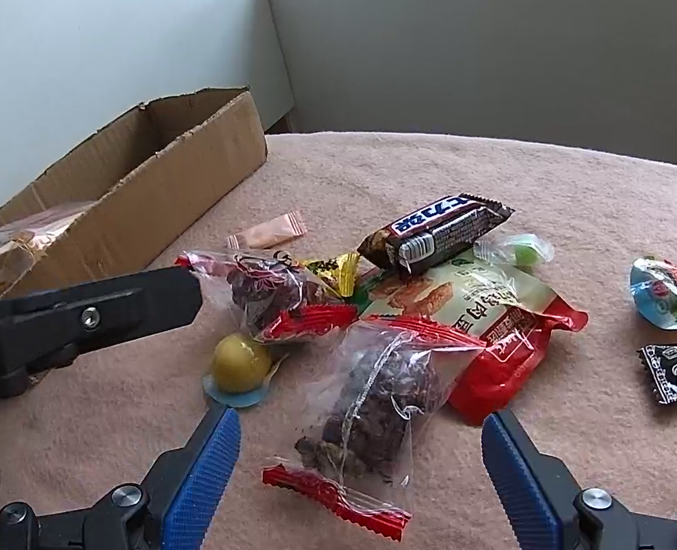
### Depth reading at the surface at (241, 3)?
Maybe 60.1 cm.

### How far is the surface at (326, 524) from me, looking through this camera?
That's 12.1 cm.

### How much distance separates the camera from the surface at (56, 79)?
Close to 35.3 cm.

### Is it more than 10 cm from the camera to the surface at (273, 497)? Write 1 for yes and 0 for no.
1

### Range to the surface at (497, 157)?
27.1 cm from the camera.

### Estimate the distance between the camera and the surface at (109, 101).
Estimated at 42.9 cm.

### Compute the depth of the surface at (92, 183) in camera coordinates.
34.5 cm.

